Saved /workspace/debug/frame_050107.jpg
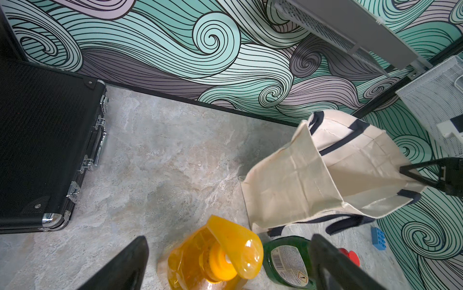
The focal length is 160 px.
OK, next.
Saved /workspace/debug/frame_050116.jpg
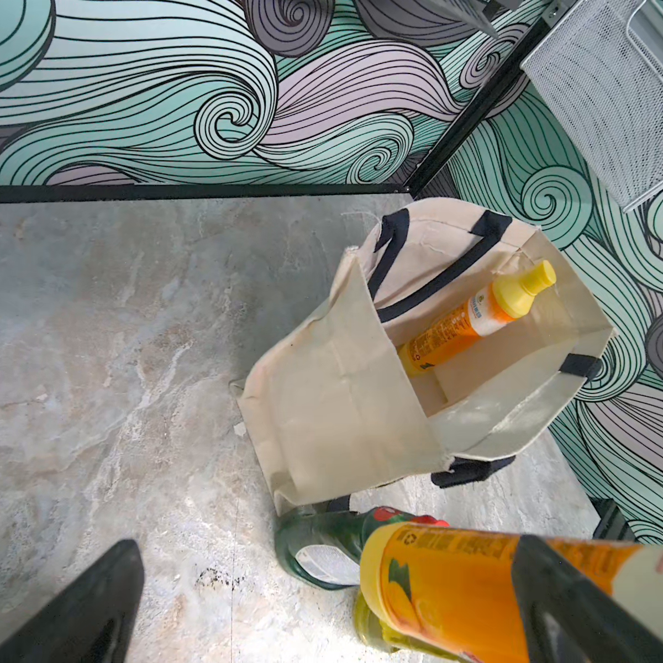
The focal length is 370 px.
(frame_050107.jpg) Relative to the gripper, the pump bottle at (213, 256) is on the left.
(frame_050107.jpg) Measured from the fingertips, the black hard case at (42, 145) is 365 mm away.
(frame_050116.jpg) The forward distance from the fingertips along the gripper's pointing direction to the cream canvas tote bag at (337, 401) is 170 mm.
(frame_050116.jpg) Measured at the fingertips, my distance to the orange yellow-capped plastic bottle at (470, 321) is 437 mm.
